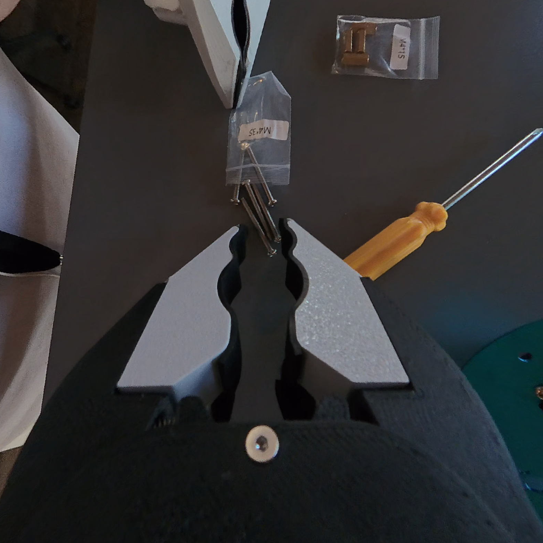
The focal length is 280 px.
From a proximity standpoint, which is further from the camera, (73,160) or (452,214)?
(73,160)

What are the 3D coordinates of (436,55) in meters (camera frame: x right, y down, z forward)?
(0.101, -0.133, 0.161)

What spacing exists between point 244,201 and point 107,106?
0.358 feet

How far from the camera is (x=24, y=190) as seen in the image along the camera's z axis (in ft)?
0.57

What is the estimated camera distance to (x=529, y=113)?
0.16 meters

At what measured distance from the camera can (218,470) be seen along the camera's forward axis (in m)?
0.05

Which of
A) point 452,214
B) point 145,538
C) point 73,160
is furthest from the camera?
point 73,160

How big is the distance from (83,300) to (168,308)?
0.339ft

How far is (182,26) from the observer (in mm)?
168

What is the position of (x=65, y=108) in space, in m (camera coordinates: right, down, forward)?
(-1.040, -0.831, 1.325)

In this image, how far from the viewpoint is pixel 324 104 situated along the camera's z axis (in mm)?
161

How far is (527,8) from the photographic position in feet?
0.53

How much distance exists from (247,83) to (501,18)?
162 mm

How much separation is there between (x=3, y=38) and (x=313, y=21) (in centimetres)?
206.4

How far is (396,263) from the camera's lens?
14.4cm

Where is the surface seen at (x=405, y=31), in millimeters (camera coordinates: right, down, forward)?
(84, -150, 162)

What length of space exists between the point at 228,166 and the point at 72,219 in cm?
9.7

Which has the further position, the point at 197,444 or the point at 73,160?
the point at 73,160

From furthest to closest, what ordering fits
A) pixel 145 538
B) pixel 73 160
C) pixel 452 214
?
1. pixel 73 160
2. pixel 452 214
3. pixel 145 538

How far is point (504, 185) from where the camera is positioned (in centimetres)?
15.4

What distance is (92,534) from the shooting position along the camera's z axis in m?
0.04

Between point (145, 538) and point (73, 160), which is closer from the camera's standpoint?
point (145, 538)

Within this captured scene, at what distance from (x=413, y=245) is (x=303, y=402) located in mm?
97
